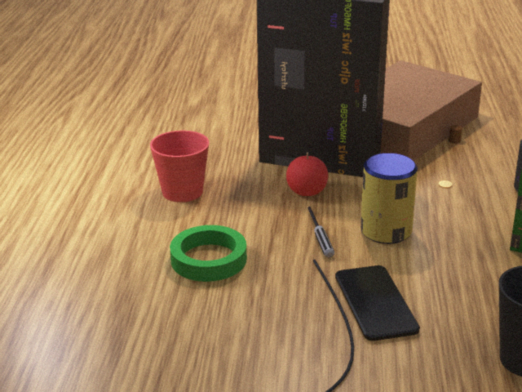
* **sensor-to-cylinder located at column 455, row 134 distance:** 5.0 feet.
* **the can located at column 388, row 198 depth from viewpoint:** 4.0 feet.
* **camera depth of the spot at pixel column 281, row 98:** 4.7 feet.
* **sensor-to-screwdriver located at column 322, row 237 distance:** 4.2 feet.
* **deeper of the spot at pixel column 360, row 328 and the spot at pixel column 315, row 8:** The spot at pixel column 315, row 8.
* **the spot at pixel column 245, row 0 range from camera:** 7.4 feet.
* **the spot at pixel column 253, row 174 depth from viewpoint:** 4.8 feet.
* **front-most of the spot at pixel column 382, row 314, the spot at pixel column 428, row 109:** The spot at pixel column 382, row 314.
